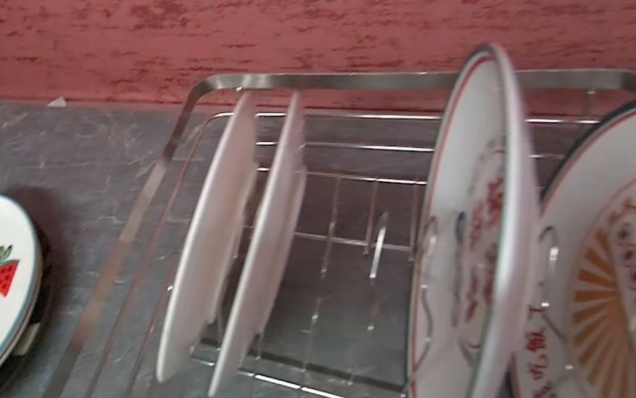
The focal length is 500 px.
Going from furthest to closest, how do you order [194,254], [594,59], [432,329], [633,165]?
[594,59], [432,329], [633,165], [194,254]

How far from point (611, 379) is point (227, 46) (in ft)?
1.288

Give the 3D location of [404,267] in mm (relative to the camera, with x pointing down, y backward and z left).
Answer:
(47, -414, -60)

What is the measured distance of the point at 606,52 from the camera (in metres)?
0.457

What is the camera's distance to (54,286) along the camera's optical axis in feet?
1.409

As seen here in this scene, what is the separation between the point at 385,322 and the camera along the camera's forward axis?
0.390m

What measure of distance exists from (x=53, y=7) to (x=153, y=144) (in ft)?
0.618

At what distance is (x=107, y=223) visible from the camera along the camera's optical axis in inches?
18.45

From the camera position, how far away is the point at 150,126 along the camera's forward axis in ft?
1.792

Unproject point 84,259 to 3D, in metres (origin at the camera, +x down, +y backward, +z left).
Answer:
(0.055, -0.445, 0.223)

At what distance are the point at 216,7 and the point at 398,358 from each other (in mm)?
328

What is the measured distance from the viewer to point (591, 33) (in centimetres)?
44.6

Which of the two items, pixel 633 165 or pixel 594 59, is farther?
pixel 594 59

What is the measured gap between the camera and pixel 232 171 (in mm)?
258

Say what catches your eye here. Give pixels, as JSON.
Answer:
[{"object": "silver wire dish rack", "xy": [415, 78]}]

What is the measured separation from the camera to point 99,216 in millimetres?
475

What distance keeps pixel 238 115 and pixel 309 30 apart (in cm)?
23.7

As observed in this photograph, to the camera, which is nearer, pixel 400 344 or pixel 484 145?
pixel 484 145
